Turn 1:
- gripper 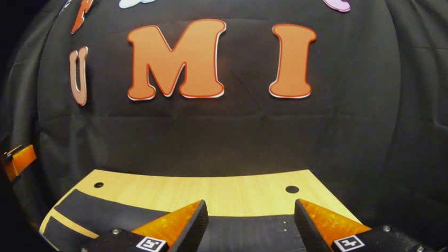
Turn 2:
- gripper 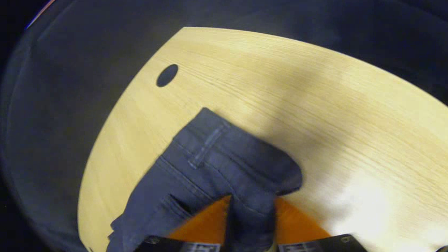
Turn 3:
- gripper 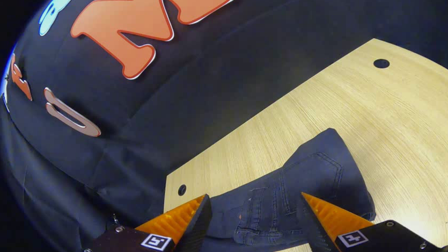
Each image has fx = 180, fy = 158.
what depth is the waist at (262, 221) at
279 mm

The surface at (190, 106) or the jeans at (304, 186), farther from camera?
the surface at (190, 106)

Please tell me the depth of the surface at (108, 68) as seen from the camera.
358 mm

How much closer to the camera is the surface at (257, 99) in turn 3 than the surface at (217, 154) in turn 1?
111 mm

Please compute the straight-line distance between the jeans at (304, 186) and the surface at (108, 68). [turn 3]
551 mm

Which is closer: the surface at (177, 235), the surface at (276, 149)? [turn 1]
the surface at (177, 235)

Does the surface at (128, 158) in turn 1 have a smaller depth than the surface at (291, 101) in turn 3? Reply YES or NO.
NO

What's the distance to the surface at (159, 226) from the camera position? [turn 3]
93 mm

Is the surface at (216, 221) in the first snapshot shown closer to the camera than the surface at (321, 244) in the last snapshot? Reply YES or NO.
NO

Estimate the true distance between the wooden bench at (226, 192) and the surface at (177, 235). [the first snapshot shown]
551 mm

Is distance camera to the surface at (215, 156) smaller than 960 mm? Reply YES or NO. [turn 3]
YES

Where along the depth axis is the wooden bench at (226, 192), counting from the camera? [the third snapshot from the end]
597 mm

